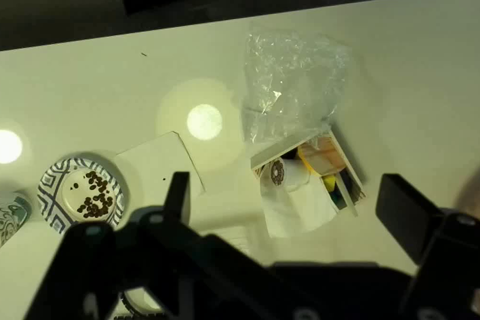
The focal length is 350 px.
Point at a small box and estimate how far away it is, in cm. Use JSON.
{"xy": [262, 157], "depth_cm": 54.2}
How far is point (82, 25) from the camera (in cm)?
134.4
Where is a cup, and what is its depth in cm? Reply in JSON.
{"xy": [7, 218], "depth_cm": 56.4}
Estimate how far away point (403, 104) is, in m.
0.551
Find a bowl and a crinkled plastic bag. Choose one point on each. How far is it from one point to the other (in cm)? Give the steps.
Bowl: pixel (53, 187), depth ≈ 61.3 cm
Crinkled plastic bag: pixel (296, 82), depth ≈ 53.8 cm
Offset across the image ≈ 44.3 cm
Depth offset = 61.3 - 53.8 = 7.5 cm
Total distance = √(offset across the image² + depth offset²) = √(44.3² + 7.5²) = 44.9 cm
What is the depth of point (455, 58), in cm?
52.8
